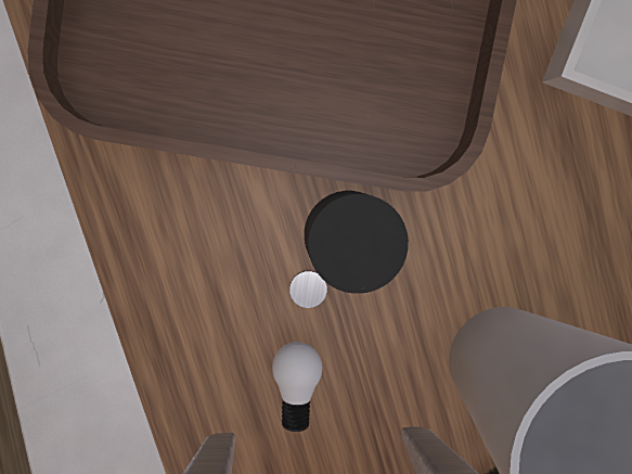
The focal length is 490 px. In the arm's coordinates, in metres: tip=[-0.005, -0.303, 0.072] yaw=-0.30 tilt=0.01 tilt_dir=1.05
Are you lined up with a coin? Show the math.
Coin: at (308, 289)
Going straight down, the gripper lands at: (296, 303)
Offset right in the picture ≈ 0.006 m
Offset up in the picture ≈ 0.007 m
Picture right, in the arm's axes = (cos(yaw), sin(yaw)) = (cos(-0.30), sin(-0.30)) = (0.955, -0.296)
Picture up, in the arm's axes = (-sin(yaw), cos(yaw)) = (0.296, 0.955)
Move = offset right × picture right + offset up × picture up = 0.006 × (0.955, -0.296) + 0.007 × (0.296, 0.955) = (0.008, 0.005) m
Target = tip + move = (-0.005, -0.303) + (0.008, 0.005) = (0.003, -0.298) m
Distance to move = √(0.008² + 0.005²) = 0.009 m
Lined up (within 0.02 m)? 0.009 < 0.02, so yes
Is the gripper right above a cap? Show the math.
Cap: at (356, 241)
Going straight down, the gripper lands at: (296, 303)
Offset right in the picture ≈ 0.026 m
Offset up in the picture ≈ 0.035 m
Picture right, in the arm's axes = (cos(yaw), sin(yaw)) = (cos(-0.30), sin(-0.30)) = (0.955, -0.296)
Picture up, in the arm's axes = (-sin(yaw), cos(yaw)) = (0.296, 0.955)
Move = offset right × picture right + offset up × picture up = 0.026 × (0.955, -0.296) + 0.035 × (0.296, 0.955) = (0.035, 0.026) m
Target = tip + move = (-0.005, -0.303) + (0.035, 0.026) = (0.030, -0.277) m
Distance to move = √(0.035² + 0.026²) = 0.044 m
Lined up (within 0.02 m)? 0.044 ≥ 0.02, so no
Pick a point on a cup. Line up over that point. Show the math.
Cup: at (520, 378)
Going straight down, the gripper lands at: (296, 303)
Offset right in the picture ≈ 0.078 m
Offset up in the picture ≈ -0.009 m
Picture right, in the arm's axes = (cos(yaw), sin(yaw)) = (cos(-0.30), sin(-0.30)) = (0.955, -0.296)
Picture up, in the arm's axes = (-sin(yaw), cos(yaw)) = (0.296, 0.955)
Move = offset right × picture right + offset up × picture up = 0.078 × (0.955, -0.296) + (-0.009) × (0.296, 0.955) = (0.072, -0.032) m
Target = tip + move = (-0.005, -0.303) + (0.072, -0.032) = (0.067, -0.335) m
Distance to move = √(0.072² + (-0.032)²) = 0.079 m
Lined up to begin with (within 0.02 m)? 0.079 ≥ 0.02, so no
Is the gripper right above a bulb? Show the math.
Bulb: at (296, 382)
Going straight down, the gripper lands at: (296, 303)
Offset right in the picture ≈ -0.002 m
Offset up in the picture ≈ -0.031 m
Picture right, in the arm's axes = (cos(yaw), sin(yaw)) = (cos(-0.30), sin(-0.30)) = (0.955, -0.296)
Picture up, in the arm's axes = (-sin(yaw), cos(yaw)) = (0.296, 0.955)
Move = offset right × picture right + offset up × picture up = -0.002 × (0.955, -0.296) + (-0.031) × (0.296, 0.955) = (-0.011, -0.029) m
Target = tip + move = (-0.005, -0.303) + (-0.011, -0.029) = (-0.016, -0.332) m
Distance to move = √((-0.011)² + (-0.029)²) = 0.031 m
Lined up (within 0.02 m)? 0.031 ≥ 0.02, so no
